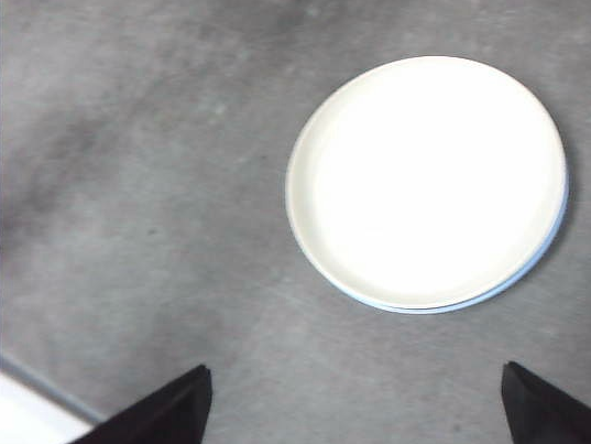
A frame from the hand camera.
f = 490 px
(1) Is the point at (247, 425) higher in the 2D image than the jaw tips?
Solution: no
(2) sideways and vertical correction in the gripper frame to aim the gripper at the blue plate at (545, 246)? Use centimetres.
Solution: 12.9 cm to the right / 4.2 cm down
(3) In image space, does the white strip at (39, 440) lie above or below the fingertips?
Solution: below
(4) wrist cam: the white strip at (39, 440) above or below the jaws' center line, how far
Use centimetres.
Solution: 20.8 cm down
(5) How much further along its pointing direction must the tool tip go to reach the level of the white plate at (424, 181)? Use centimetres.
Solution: 29.0 cm
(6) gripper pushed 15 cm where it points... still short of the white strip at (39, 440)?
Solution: yes
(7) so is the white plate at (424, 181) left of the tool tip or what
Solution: no
